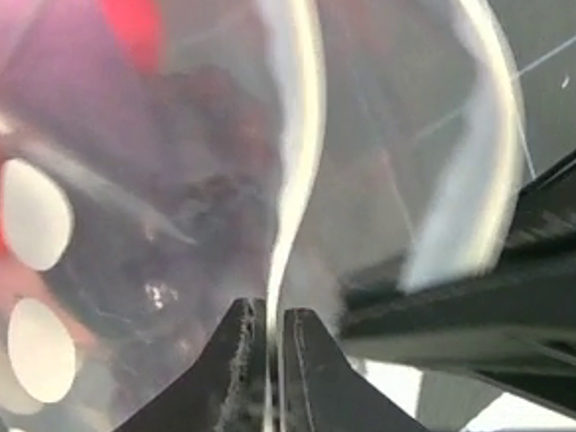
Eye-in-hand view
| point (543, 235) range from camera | 0.13 m. |
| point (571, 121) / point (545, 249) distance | 0.43 m. |
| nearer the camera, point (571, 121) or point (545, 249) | Point (545, 249). |
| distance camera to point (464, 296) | 0.13 m. |
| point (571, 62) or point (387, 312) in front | Point (387, 312). |
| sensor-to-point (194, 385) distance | 0.10 m. |
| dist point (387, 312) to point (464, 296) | 0.02 m. |
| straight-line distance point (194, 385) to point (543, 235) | 0.06 m. |
